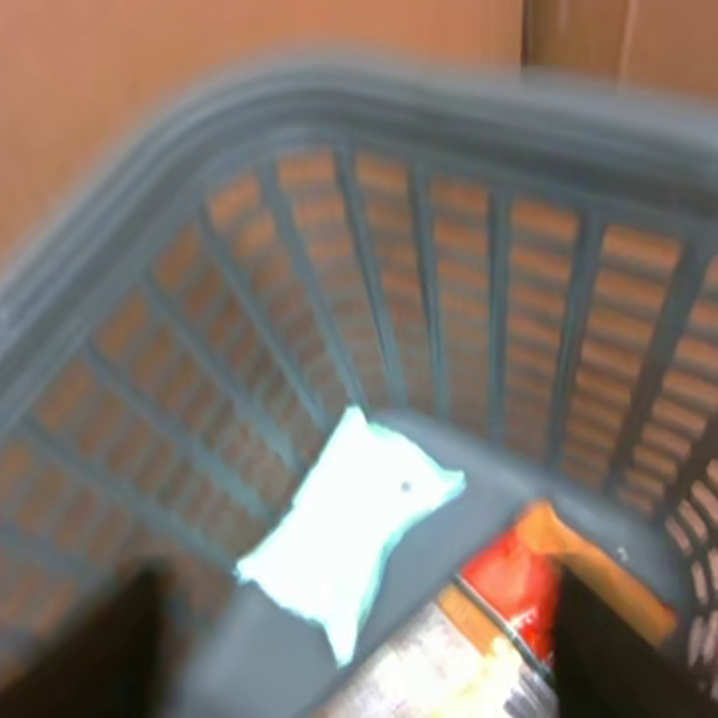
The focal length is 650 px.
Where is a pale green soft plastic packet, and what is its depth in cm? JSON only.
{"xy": [375, 485], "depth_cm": 41.8}
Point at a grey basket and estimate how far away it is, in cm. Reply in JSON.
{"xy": [647, 282], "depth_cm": 23.0}
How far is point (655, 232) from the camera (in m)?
0.212
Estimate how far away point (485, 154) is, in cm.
22.6
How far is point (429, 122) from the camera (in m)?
0.228
